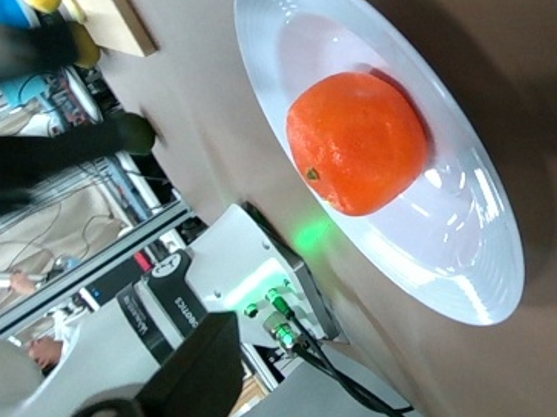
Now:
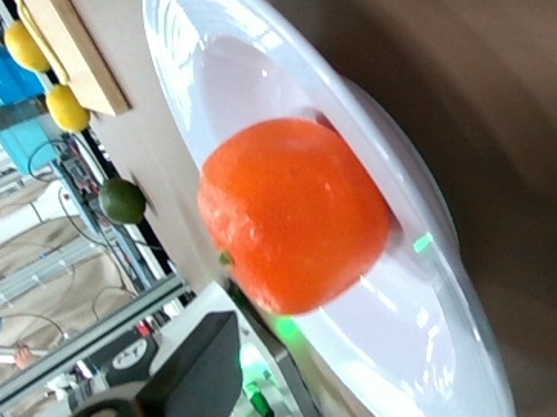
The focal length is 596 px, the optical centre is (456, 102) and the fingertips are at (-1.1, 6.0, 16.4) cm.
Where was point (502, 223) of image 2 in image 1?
[515, 149]
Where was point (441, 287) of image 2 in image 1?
[469, 194]
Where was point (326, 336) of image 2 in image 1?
[366, 237]
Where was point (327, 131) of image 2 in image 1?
[383, 83]
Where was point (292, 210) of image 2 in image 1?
[364, 140]
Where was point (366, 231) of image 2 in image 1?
[411, 157]
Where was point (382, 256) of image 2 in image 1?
[419, 177]
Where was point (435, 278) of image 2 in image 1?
[463, 188]
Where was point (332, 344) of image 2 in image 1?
[371, 242]
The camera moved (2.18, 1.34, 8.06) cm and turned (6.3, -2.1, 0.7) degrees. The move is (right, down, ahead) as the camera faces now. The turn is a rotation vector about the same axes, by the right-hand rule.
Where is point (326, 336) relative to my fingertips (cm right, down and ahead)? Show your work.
Match in image 1: (366, 237)
Lens distortion: small
With the camera's turn undone = (366, 237) rotated by (-6.3, 2.1, -0.7) degrees = (388, 308)
Parallax in x = 388 - 326 = 62 px
Pixels from centre = 388 - 456 = -68 px
Depth = (focal length · move right - pixels from centre · move ahead) / parallax = (596 · 2.18 - (-68) · 8.06) / 62 = (1299.28 - (-548.08)) / 62 = 1847.36 / 62 = 29.8 cm
Right of the camera = (x - centre x) · depth / focal length = (326 - 456) · 29.8 / 596 = -6.5 cm
Down from the camera = (y - centre y) · depth / focal length = (336 - 102) · 29.8 / 596 = 11.7 cm
Offset = (right, down, depth) - fingertips = (-6.5, 11.7, 29.8) - (-1.1, 6.0, 16.4) = (-5.4, 5.7, 13.4) cm
If I closed now, would that point be between the fingertips? no
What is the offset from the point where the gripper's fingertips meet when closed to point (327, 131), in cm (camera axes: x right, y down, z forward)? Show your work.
Match in image 1: (383, 83)
Lens distortion: small
With the camera's turn undone = (383, 83) rotated by (-6.3, 2.1, -0.7) degrees = (405, 149)
Parallax in x = 405 - 327 = 78 px
Pixels from centre = 405 - 456 = -51 px
Depth = (focal length · move right - pixels from centre · move ahead) / parallax = (596 · 2.18 - (-51) · 8.06) / 78 = (1299.28 - (-411.06)) / 78 = 1710.34 / 78 = 21.9 cm
Right of the camera = (x - centre x) · depth / focal length = (327 - 456) · 21.9 / 596 = -4.7 cm
Down from the camera = (y - centre y) · depth / focal length = (131 - 102) · 21.9 / 596 = 1.1 cm
Offset = (right, down, depth) - fingertips = (-4.7, 1.1, 21.9) - (-1.1, 6.0, 16.4) = (-3.6, -4.9, 5.5) cm
If I closed now, would that point be between the fingertips? no
